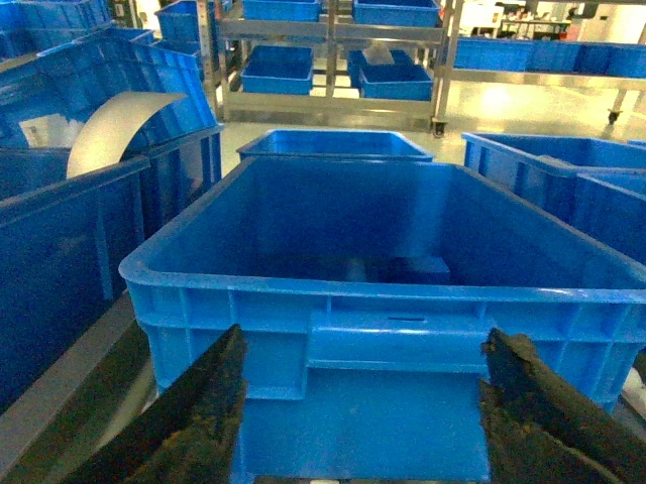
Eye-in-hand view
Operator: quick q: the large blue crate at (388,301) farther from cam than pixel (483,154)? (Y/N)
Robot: N
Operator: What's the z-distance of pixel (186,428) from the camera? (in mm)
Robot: Looks like 69 mm.
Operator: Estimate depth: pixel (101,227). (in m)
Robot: 0.465 m or so.
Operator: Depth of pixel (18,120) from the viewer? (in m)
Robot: Around 0.610 m.
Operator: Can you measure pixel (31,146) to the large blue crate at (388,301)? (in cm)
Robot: Roughly 67.3 cm in a straight line.
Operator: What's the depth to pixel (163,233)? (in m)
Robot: Roughly 0.285 m.
